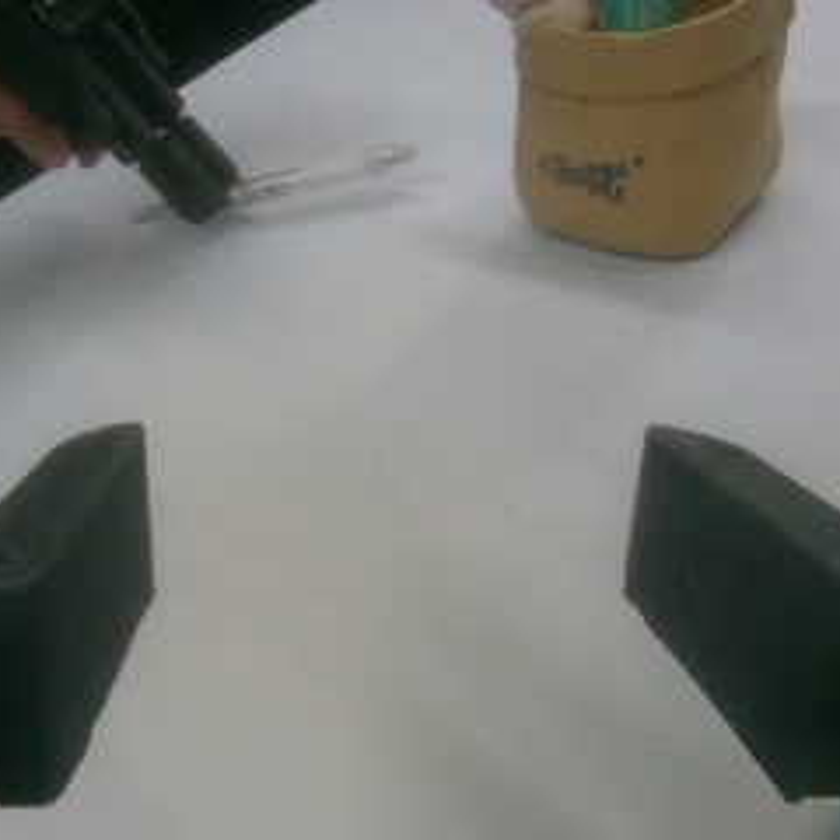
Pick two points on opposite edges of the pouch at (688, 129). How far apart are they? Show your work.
Real size ≈ 8.1 cm
Opposite edges: (516, 129), (782, 129)
Size in pixels = 782 − 516 = 266 px
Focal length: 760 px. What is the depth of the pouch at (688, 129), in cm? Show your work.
Distance from the camera = focal length × real size ÷ size in pixels = 760 × 8.1 ÷ 266 = 23.1 cm
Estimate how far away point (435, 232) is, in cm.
31.1
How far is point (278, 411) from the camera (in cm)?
26.2
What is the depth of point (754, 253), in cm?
24.5
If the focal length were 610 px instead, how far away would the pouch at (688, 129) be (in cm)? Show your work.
Distance from the camera = focal length × real size ÷ size in pixels = 610 × 8.1 ÷ 266 = 18.6 cm
